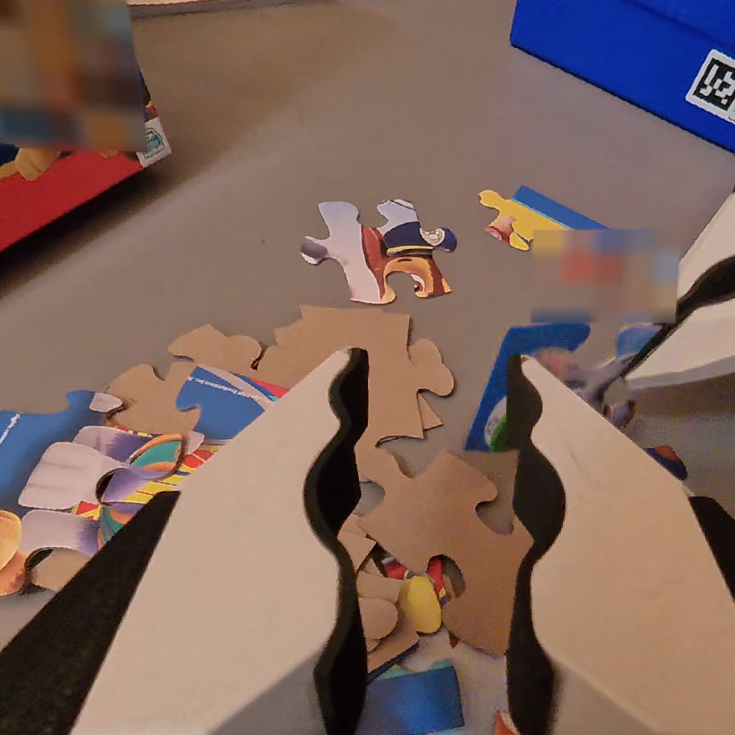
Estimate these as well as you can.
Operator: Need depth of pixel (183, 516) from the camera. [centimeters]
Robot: Depth: 9.2 centimeters.
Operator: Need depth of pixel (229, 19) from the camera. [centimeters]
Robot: Depth: 38.6 centimeters.
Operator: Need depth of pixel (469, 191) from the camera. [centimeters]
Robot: Depth: 32.2 centimeters.
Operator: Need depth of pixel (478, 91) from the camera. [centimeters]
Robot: Depth: 38.0 centimeters.
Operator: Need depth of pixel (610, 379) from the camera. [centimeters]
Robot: Depth: 18.8 centimeters.
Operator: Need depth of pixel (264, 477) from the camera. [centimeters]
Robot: Depth: 9.9 centimeters.
